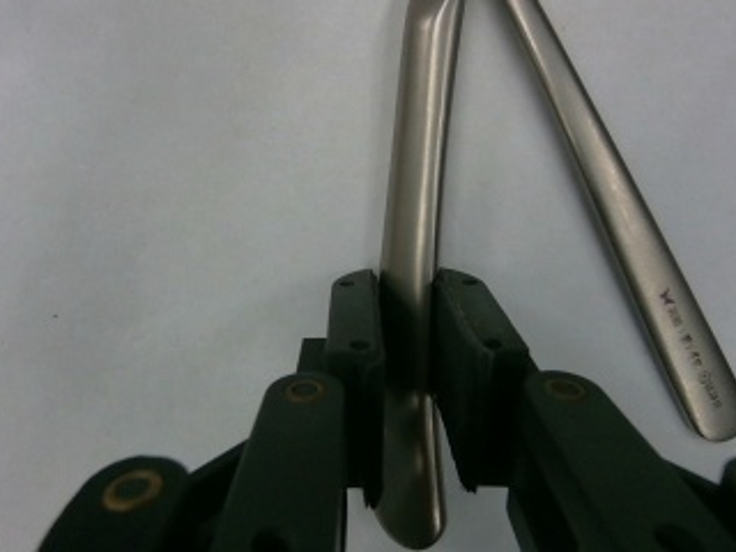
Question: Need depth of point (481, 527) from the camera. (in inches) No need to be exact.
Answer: 4

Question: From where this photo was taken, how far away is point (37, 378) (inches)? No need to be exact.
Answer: 4

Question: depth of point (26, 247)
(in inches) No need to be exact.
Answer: 4

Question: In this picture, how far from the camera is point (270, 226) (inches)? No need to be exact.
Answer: 4

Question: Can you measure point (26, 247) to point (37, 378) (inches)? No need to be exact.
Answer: 1

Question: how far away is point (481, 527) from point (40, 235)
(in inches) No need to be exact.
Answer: 5

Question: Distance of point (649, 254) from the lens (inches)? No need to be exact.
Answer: 4

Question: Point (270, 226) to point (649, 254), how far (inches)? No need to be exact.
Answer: 3

